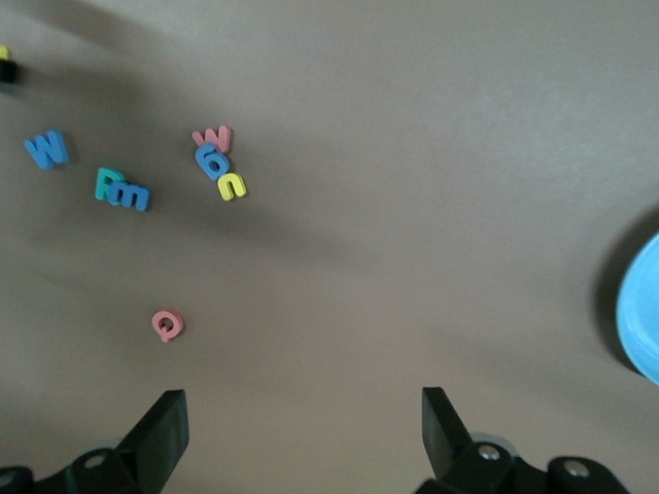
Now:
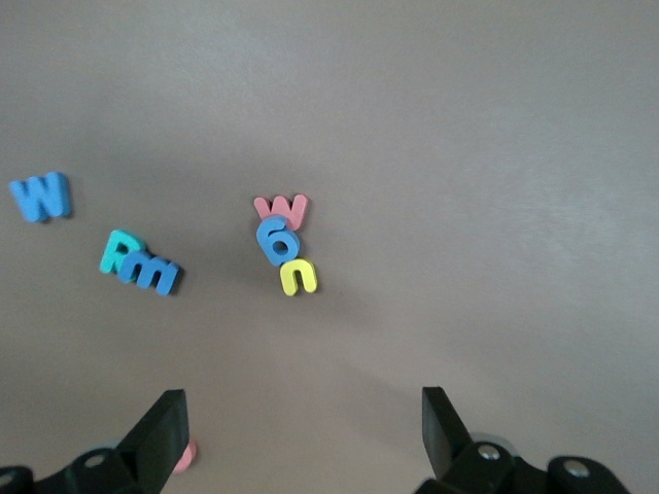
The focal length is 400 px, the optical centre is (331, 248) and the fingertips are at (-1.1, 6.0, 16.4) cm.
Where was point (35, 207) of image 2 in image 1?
[44, 157]
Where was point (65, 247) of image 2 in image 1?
[69, 185]
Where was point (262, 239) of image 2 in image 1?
[200, 160]
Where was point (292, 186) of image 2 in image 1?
[217, 120]
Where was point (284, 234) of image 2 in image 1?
[215, 155]
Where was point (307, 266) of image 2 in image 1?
[236, 177]
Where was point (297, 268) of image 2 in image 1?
[229, 179]
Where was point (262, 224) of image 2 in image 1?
[198, 150]
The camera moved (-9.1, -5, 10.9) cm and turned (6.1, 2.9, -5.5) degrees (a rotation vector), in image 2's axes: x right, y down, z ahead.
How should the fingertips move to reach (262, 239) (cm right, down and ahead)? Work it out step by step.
In image 1: (200, 160)
Lens distortion: small
With the camera's turn undone = (200, 160) rotated by (-6.1, -2.9, 5.5) degrees = (187, 190)
Disparity in x = 187 - 262 = -75 px
Pixels from centre = 187 - 331 = -144 px
Depth = (focal length · move right - pixels from centre · move ahead) / disparity = (400 · (-9.1) - (-144) · 10.9) / (-75) = (-3640 - (-1569.6)) / (-75) = -2070.4 / (-75) = 27.6 cm
Right of the camera = (x - centre x) · depth / focal length = (262 - 331) · 27.6 / 400 = -4.8 cm
Down from the camera = (y - centre y) · depth / focal length = (239 - 248) · 27.6 / 400 = -0.6 cm
Offset = (right, down, depth) - fingertips = (-4.8, -0.6, 27.6) - (-1.1, 6.0, 16.4) = (-3.7, -6.6, 11.2) cm
Between the fingers? no
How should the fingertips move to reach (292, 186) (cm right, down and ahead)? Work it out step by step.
In image 1: (217, 120)
Lens distortion: small
With the camera's turn undone = (217, 120) rotated by (-6.1, -2.9, 5.5) degrees = (209, 153)
Disparity in x = 209 - 292 = -83 px
Pixels from centre = 209 - 331 = -122 px
Depth = (focal length · move right - pixels from centre · move ahead) / disparity = (400 · (-9.1) - (-122) · 10.9) / (-83) = (-3640 - (-1329.8)) / (-83) = -2310.2 / (-83) = 27.8 cm
Right of the camera = (x - centre x) · depth / focal length = (292 - 331) · 27.8 / 400 = -2.7 cm
Down from the camera = (y - centre y) · depth / focal length = (186 - 248) · 27.8 / 400 = -4.3 cm
Offset = (right, down, depth) - fingertips = (-2.7, -4.3, 27.8) - (-1.1, 6.0, 16.4) = (-1.6, -10.3, 11.4) cm
Between the fingers? no
